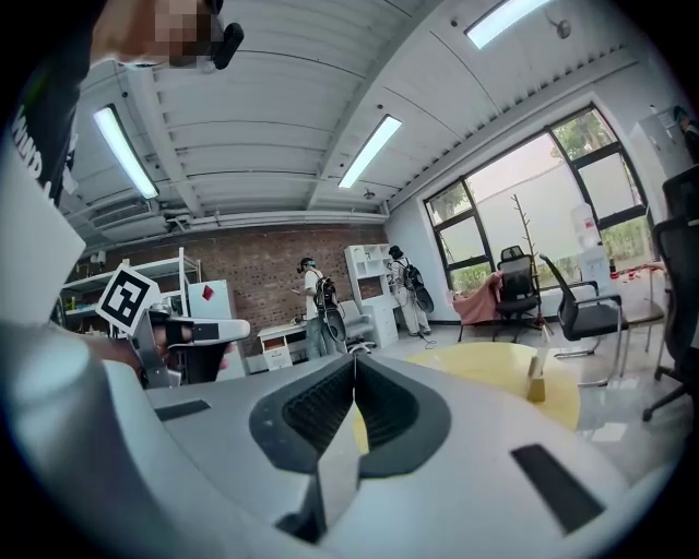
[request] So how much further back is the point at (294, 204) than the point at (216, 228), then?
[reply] 0.80m.
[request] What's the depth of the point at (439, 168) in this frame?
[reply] 2.43m.
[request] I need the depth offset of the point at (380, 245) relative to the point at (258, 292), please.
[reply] 1.04m.
